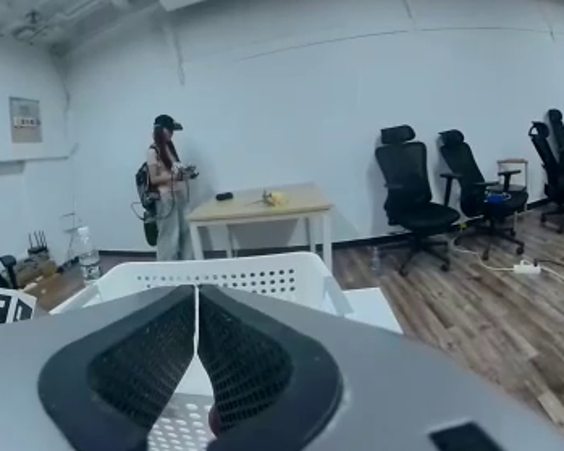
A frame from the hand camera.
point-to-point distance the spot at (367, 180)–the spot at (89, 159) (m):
3.31
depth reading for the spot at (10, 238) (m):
1.59
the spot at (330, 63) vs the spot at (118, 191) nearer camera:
spot at (330, 63)
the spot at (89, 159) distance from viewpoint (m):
2.40
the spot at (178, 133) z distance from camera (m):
2.36
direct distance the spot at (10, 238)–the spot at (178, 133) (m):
2.26
